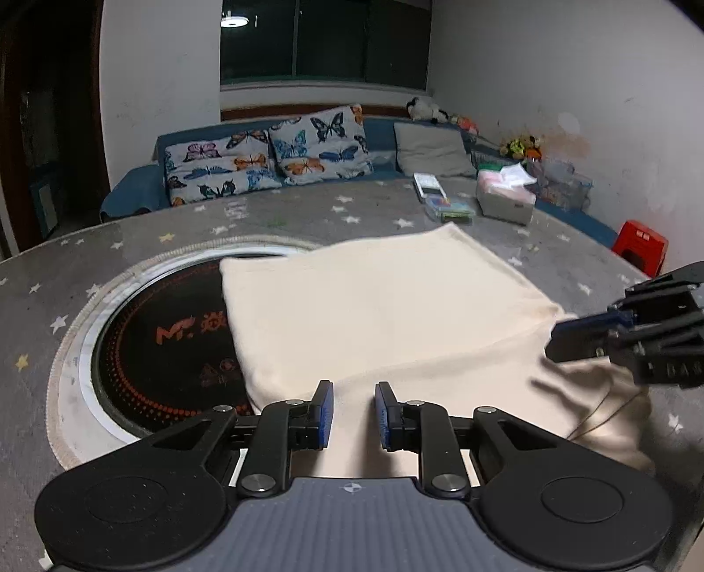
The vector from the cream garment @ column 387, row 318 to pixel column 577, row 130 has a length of two hundred thirty-six centimetres.
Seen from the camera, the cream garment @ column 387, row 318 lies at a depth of twenty-six centimetres.
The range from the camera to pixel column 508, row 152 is two hundred nine centimetres.
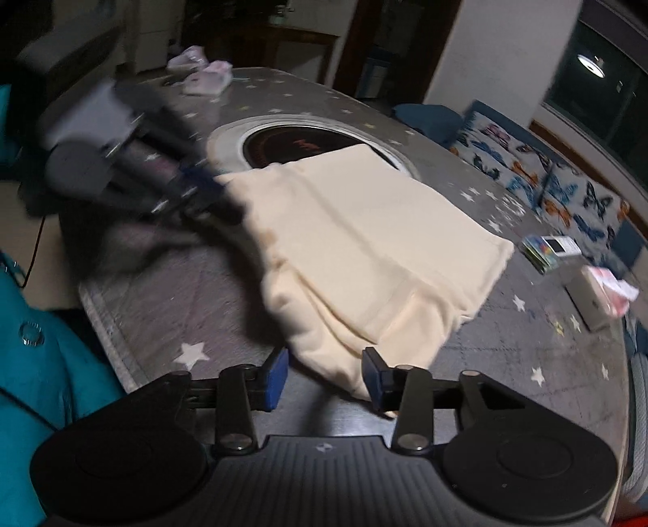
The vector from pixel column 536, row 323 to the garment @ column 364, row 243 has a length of twenty-two centimetres.
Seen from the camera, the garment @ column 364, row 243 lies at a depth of twenty-nine centimetres.
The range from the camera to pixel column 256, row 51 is one hundred seventy-eight centimetres.
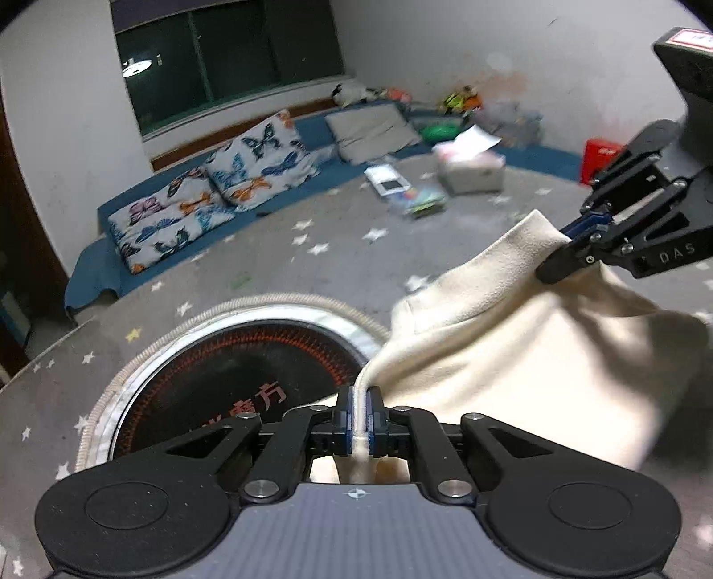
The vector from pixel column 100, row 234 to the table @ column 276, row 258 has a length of one hundred eighty-three centimetres.
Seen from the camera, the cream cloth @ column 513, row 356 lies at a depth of eighteen centimetres.
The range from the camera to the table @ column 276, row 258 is forty centimetres.
